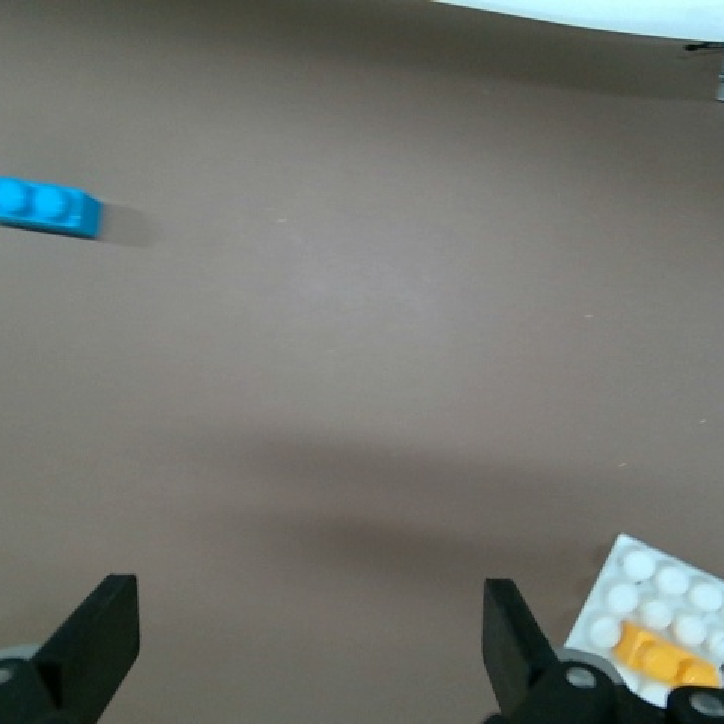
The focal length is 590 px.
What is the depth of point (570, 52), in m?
0.491
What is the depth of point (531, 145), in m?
0.495
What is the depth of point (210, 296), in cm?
50.4
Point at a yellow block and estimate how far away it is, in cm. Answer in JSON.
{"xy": [662, 652], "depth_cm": 46.6}
